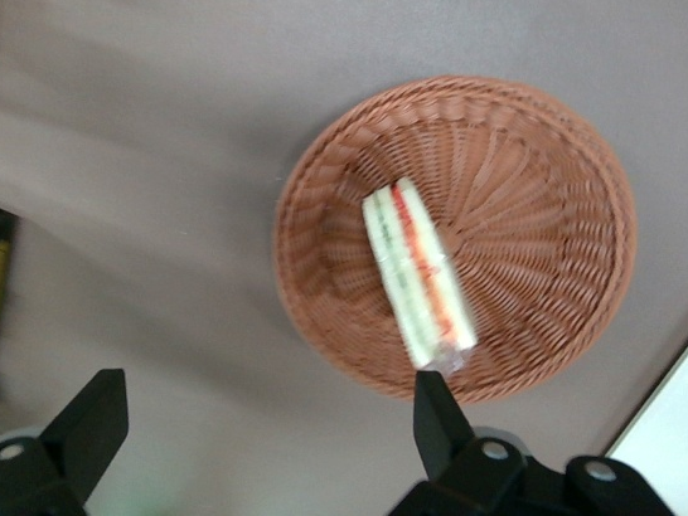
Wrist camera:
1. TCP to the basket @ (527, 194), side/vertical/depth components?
202 mm to the right, then 31 mm up, then 269 mm forward
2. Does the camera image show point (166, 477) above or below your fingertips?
below
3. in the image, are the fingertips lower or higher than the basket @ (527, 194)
lower
